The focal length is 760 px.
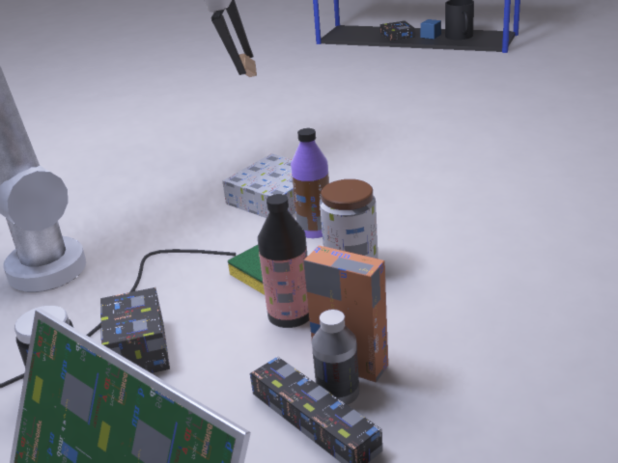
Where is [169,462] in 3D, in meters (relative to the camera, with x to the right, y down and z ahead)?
(-0.134, 0.223, 0.736)

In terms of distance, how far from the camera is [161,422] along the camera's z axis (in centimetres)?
74.3

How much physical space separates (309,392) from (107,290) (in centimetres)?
45.8

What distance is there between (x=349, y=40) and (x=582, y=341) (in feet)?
4.849

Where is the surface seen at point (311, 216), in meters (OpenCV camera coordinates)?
(0.004, -0.026, 1.316)

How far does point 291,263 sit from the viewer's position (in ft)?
3.507

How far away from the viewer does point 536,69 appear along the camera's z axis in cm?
198.2

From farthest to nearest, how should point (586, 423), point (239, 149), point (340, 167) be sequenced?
point (239, 149) > point (340, 167) > point (586, 423)

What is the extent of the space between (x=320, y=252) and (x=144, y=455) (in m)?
0.343

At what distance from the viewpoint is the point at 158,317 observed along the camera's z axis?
41.76 inches

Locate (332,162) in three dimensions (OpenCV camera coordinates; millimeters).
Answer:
(50, -144, 1599)

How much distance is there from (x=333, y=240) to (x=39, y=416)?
507 millimetres

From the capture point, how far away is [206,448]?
0.706 m

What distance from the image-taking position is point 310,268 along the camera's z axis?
3.169 feet

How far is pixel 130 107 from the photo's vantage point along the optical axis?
6.512 feet

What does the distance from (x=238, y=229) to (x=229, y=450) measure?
0.732 m

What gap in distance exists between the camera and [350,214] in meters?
1.151

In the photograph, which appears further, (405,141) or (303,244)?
(405,141)

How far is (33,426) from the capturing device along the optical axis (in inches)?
34.42

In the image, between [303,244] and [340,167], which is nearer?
[303,244]

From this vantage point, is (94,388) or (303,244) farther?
(303,244)

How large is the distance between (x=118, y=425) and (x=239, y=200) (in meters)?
0.710

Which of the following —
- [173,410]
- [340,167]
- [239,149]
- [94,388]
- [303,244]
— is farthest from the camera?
[239,149]
